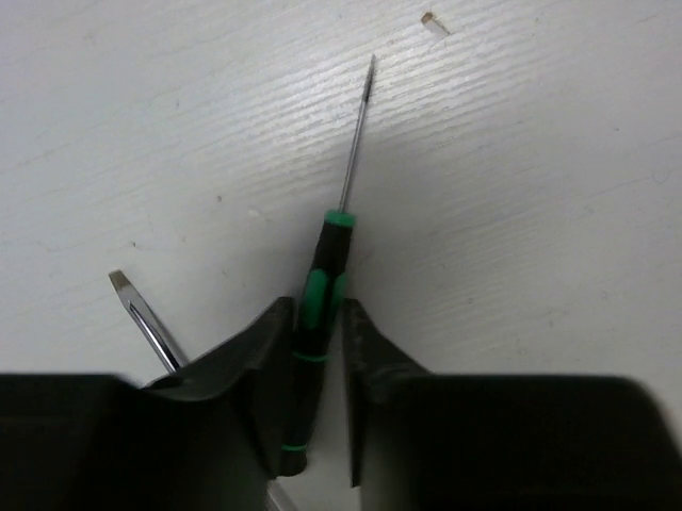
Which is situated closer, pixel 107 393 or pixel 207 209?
pixel 107 393

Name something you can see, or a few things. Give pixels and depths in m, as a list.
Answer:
- black-and-green screwdriver (321, 279): 0.140 m
- flat-blade shaft (144, 313): 0.157 m

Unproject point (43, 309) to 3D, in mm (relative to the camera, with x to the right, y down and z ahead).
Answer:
(-112, 19, 161)

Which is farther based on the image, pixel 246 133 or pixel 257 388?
pixel 246 133

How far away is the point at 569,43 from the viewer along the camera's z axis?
0.403ft

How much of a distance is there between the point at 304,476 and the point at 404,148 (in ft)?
0.439

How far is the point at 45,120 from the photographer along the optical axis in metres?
0.142

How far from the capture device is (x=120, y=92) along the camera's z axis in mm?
138

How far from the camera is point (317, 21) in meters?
0.127

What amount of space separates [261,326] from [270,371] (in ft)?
0.046

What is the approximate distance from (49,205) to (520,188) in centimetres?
16.4

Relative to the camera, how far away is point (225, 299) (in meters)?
0.153

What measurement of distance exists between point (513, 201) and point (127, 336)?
14.8 centimetres

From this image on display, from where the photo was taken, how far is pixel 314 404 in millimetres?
151

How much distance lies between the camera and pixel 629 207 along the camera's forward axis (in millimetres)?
133

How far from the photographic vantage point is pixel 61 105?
0.461 ft

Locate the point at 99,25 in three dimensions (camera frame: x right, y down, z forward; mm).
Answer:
(-75, -75, 133)
